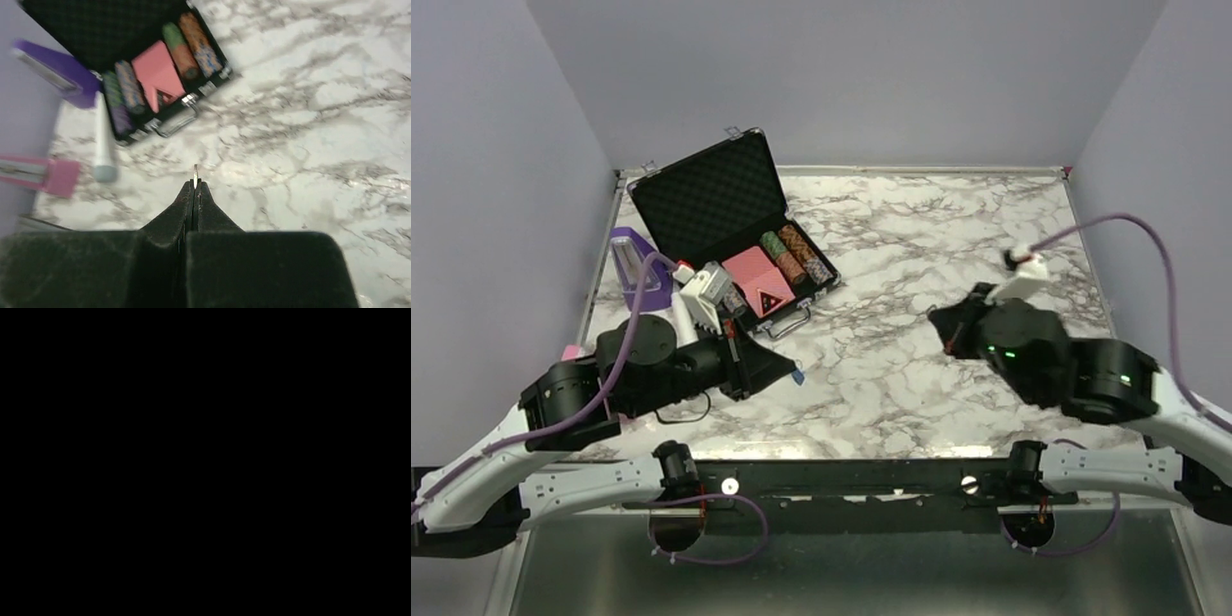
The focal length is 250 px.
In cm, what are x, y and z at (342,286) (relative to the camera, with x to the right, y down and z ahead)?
(1.6, 1.6, 3.0)

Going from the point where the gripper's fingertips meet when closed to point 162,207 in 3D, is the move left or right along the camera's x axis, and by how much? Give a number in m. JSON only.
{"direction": "left", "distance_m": 0.085}

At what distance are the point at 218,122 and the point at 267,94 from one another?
10.7 cm

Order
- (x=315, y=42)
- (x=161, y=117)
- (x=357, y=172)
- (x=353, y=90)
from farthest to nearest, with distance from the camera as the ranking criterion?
(x=161, y=117) → (x=315, y=42) → (x=353, y=90) → (x=357, y=172)

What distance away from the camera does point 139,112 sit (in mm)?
571

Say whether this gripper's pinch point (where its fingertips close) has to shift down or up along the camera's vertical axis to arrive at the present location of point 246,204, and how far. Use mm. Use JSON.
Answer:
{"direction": "down", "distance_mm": 66}

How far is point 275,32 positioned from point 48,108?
2.184 ft

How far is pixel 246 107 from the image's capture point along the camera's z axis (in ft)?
1.59

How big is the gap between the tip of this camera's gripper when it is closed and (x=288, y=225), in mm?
308

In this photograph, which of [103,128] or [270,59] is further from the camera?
[103,128]

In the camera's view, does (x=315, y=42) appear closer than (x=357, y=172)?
No

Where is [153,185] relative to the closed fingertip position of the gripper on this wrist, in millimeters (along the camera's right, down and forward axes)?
(-107, 45, 387)

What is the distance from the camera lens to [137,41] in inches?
23.64

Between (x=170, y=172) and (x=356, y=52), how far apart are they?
1.324 ft

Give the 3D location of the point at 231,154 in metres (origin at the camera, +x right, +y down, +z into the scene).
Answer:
(0.045, -0.002, 0.477)

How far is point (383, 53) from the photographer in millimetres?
404

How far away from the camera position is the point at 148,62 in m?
0.59

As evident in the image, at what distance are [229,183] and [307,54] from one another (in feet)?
0.91

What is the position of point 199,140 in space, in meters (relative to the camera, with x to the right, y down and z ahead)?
(-0.016, -0.030, 0.513)

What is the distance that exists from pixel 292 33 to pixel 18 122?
71.8 centimetres

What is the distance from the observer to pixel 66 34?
1.860 feet

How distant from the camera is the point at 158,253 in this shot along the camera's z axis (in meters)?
0.04

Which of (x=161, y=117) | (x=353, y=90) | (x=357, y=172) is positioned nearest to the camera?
(x=357, y=172)

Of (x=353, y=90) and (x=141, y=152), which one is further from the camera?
(x=141, y=152)

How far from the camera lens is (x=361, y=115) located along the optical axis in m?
0.40

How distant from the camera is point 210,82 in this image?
19.17 inches

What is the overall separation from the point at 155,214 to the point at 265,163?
24.7cm
